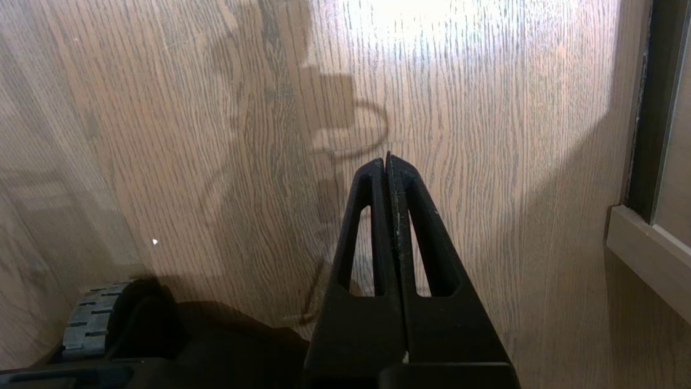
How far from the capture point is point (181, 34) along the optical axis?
41.3 centimetres

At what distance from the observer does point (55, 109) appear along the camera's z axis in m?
0.449

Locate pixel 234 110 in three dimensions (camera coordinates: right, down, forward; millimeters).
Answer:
(-126, -95, 446)

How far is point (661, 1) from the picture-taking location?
372 mm

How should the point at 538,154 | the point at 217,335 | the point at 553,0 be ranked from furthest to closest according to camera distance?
the point at 217,335
the point at 538,154
the point at 553,0

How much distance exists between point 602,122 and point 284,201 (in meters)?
0.383

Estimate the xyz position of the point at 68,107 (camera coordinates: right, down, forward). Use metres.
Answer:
(-0.315, -0.099, 0.448)

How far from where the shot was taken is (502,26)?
0.403 m

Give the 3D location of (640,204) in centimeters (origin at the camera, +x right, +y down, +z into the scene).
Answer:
(34.4, 1.2, 45.0)

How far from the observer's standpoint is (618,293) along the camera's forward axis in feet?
1.764

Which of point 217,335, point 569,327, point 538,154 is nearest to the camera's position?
point 538,154

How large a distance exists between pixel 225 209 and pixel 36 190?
0.236m

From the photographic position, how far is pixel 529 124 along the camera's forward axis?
445mm

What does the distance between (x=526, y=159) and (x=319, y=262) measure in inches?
11.31

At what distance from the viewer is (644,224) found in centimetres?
43.7

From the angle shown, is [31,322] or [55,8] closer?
[55,8]

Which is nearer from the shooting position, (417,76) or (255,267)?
(417,76)

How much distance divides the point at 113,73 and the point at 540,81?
0.468 m

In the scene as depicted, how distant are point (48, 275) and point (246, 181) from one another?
0.322 meters

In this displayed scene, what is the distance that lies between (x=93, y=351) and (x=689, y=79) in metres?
0.651

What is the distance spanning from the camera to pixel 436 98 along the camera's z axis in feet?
1.426

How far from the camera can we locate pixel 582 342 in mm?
574
